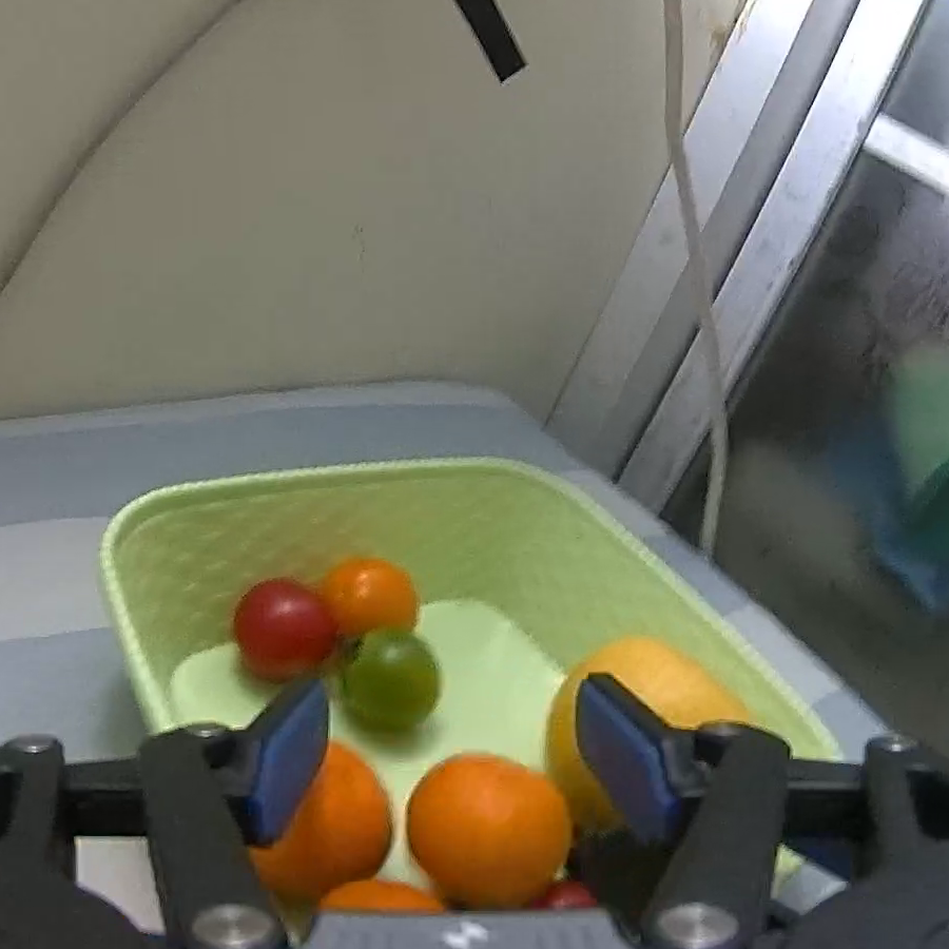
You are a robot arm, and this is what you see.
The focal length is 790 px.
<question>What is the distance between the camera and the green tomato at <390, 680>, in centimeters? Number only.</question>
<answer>21.3</answer>
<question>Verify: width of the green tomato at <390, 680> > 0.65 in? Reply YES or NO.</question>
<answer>YES.</answer>
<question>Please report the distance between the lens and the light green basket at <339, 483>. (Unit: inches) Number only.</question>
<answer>9.5</answer>
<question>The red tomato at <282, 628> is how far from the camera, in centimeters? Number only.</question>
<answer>21.5</answer>
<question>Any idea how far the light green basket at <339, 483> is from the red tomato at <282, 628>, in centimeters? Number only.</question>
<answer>5.0</answer>
